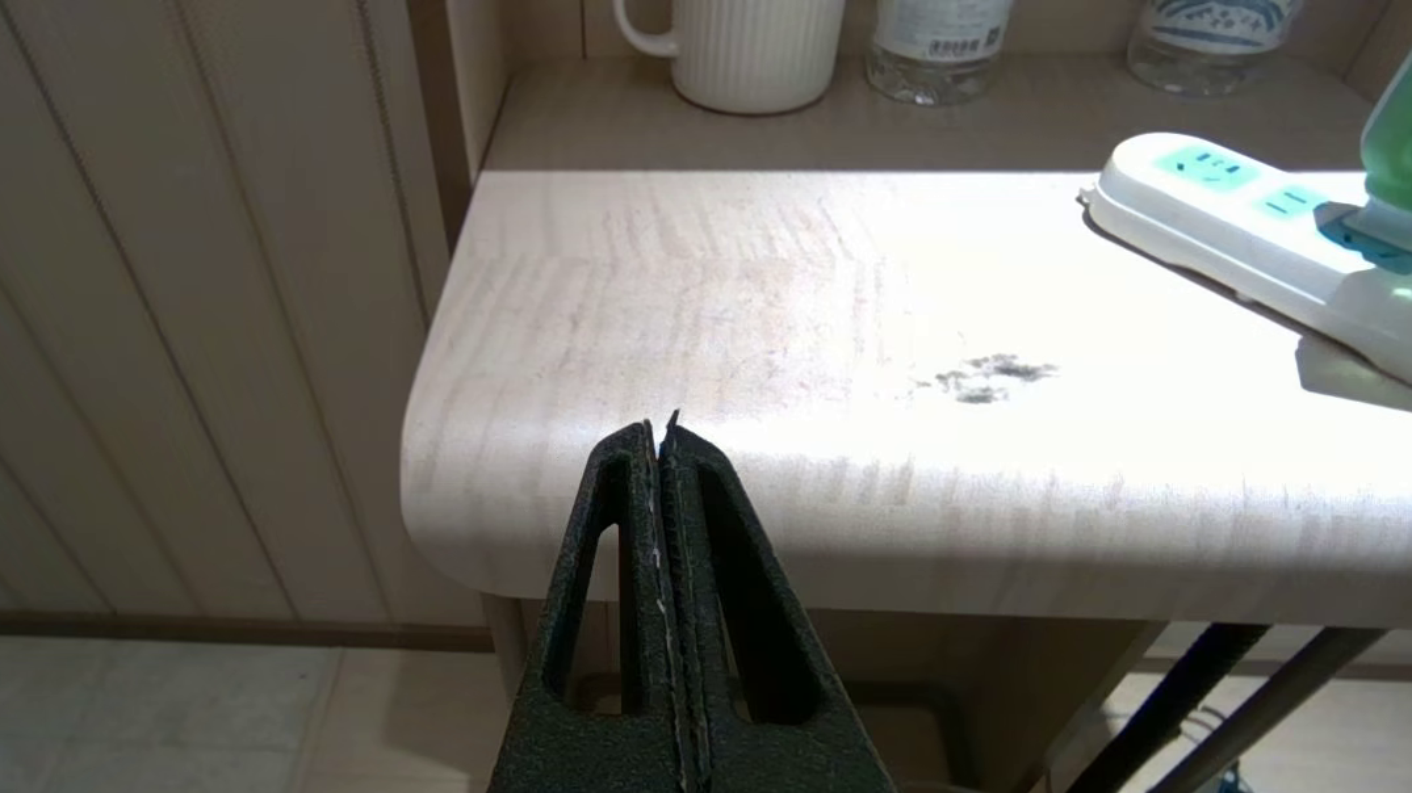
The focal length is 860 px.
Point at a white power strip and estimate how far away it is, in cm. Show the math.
Location: (1206, 208)
Endpoints: (1246, 298), (1304, 183)
Span in pixels = sqrt((1304 - 1246)^2 + (298 - 183)^2) = 129 px
Physical span ≈ 4.8 cm
Distance from the camera = focal length * physical span / span in pixels = 860 * 4.8 / 129 = 32.0 cm
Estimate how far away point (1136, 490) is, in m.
0.293
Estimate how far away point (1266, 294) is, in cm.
32.3
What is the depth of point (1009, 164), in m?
0.428
